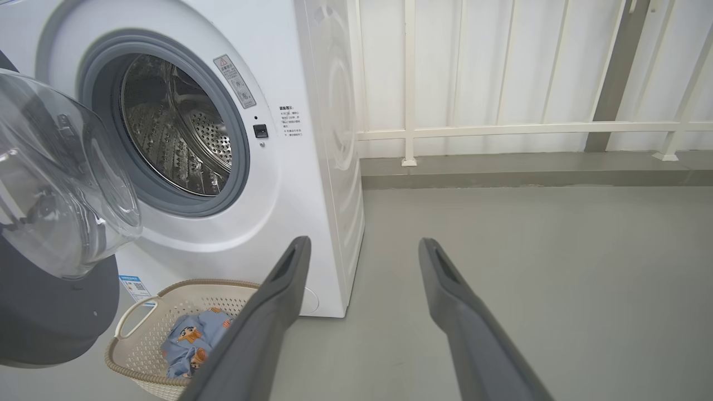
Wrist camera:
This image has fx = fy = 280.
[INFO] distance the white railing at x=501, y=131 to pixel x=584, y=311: 0.794 meters
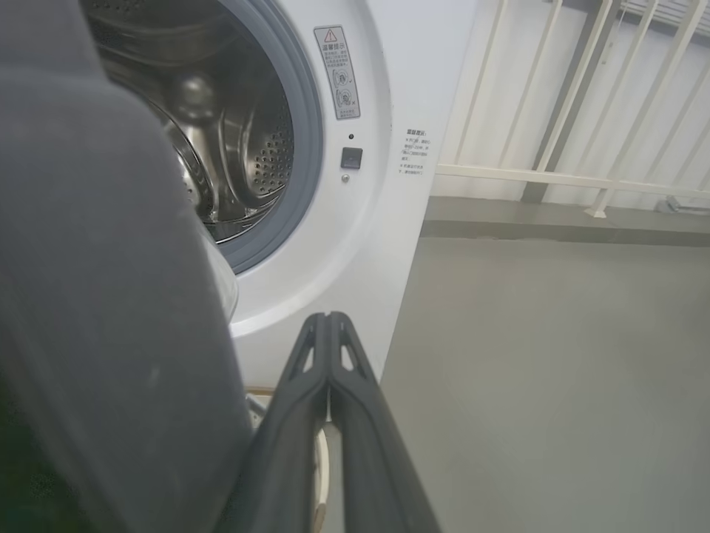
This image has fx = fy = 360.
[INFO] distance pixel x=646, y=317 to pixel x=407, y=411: 0.837 meters
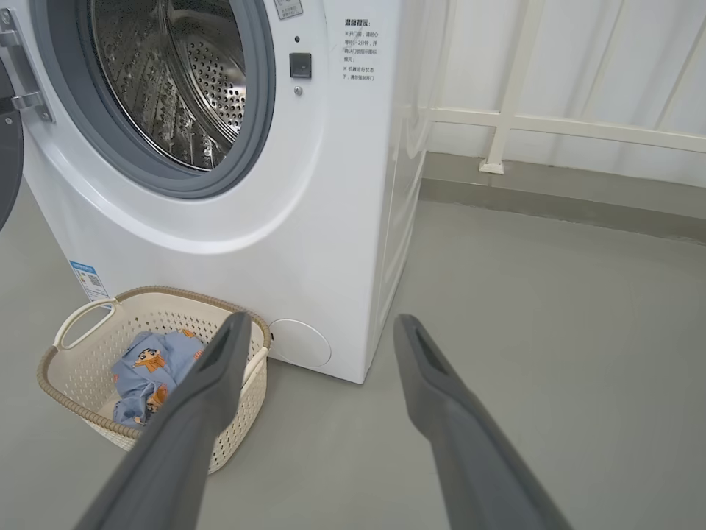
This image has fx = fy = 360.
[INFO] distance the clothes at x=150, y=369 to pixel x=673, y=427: 0.764 meters
